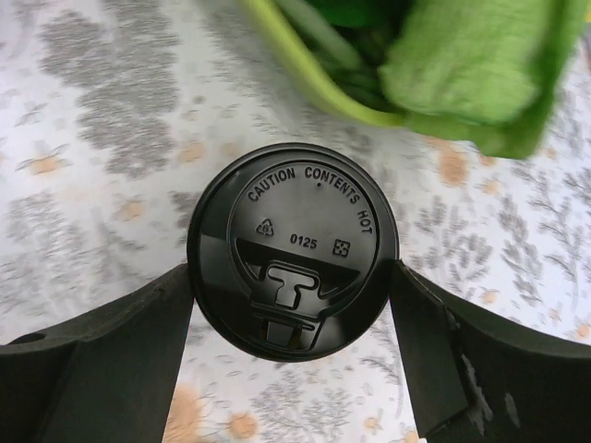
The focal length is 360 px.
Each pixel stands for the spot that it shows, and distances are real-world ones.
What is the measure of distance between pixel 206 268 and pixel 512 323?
0.10 meters

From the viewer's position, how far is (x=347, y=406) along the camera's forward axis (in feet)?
0.97

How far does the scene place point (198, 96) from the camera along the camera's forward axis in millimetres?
264

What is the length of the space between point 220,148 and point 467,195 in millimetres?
215

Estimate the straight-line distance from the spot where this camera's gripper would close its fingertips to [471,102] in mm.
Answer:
111

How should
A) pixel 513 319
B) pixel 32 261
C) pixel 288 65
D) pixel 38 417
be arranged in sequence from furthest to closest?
pixel 513 319, pixel 32 261, pixel 288 65, pixel 38 417

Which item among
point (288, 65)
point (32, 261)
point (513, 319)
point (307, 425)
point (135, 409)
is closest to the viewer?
point (135, 409)

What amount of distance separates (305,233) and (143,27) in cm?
21.3

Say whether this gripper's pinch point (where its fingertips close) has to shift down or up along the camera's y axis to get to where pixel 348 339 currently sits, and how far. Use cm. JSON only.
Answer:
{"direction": "down", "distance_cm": 2.6}

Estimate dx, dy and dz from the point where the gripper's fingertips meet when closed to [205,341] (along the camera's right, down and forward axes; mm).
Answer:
(-66, 67, 120)

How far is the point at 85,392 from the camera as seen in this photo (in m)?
0.07

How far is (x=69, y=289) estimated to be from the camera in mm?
247

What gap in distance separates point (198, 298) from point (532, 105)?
17.4 centimetres

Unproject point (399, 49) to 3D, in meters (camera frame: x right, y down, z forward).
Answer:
(0.055, -0.094, 0.193)

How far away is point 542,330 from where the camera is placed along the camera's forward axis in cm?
34.0

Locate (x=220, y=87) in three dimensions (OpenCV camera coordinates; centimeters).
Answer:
(-5.6, -10.2, 26.7)

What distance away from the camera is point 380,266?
0.15 m

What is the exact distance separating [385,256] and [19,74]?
0.858 feet

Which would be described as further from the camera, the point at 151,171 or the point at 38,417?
the point at 151,171

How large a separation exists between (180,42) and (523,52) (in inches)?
8.53

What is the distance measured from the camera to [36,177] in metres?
0.24

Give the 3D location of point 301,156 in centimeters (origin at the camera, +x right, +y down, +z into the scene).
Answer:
(0.2, -2.7, 14.4)

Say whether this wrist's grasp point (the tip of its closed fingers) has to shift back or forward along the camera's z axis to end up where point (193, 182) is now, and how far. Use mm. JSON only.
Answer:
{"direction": "forward", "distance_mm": 115}

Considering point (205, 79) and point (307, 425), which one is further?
point (307, 425)

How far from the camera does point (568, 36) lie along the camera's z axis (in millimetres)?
158

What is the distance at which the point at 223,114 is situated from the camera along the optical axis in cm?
26.8

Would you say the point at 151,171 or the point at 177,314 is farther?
the point at 151,171
